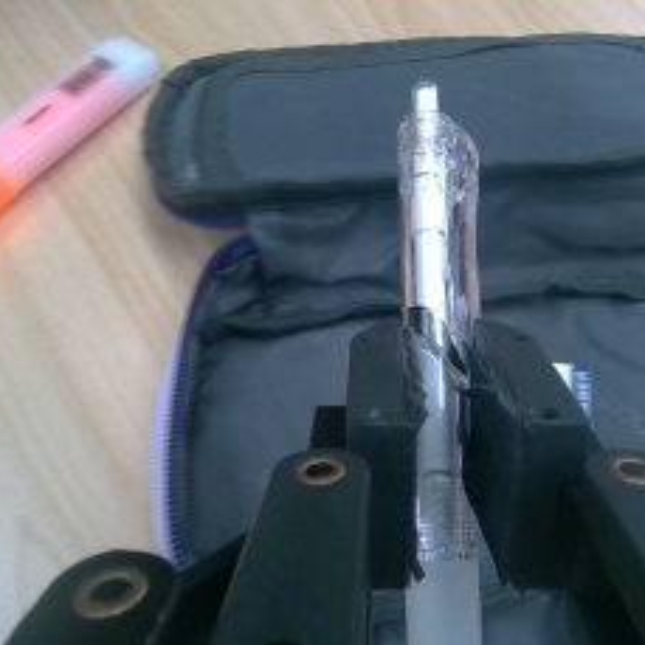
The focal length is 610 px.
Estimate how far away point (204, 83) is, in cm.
23.5
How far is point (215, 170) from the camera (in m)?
0.201
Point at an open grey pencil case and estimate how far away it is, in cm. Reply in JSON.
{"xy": [578, 350], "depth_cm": 20.4}
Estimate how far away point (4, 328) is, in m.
0.206
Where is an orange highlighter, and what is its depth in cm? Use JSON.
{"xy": [15, 147], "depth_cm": 22.1}
